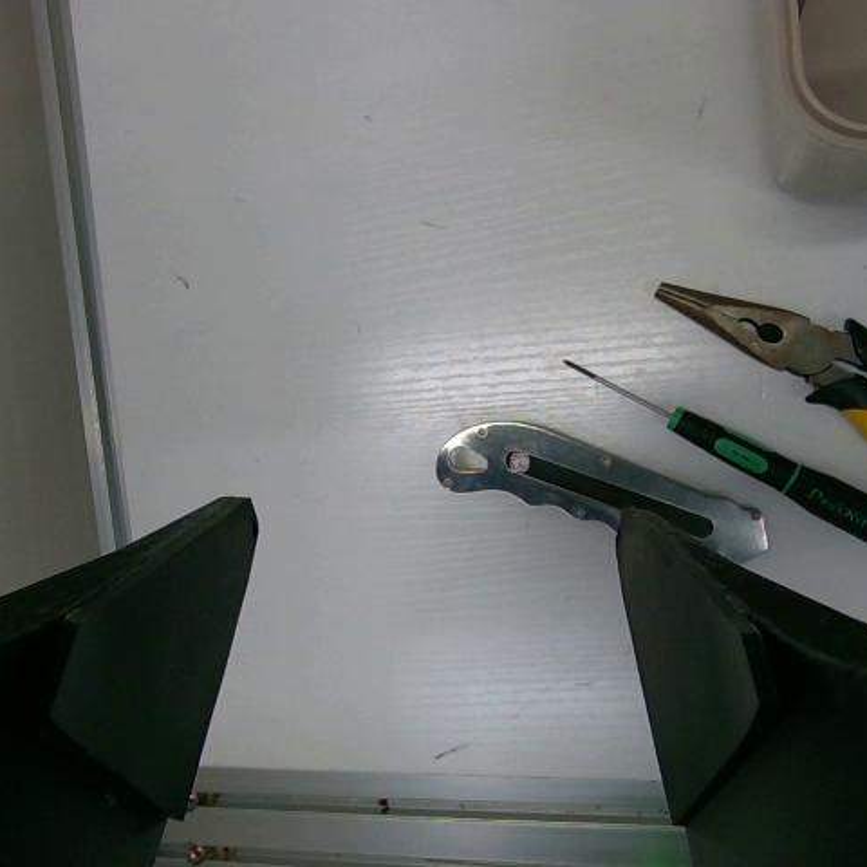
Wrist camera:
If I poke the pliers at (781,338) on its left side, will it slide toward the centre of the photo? no
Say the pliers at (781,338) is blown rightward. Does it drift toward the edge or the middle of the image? the edge
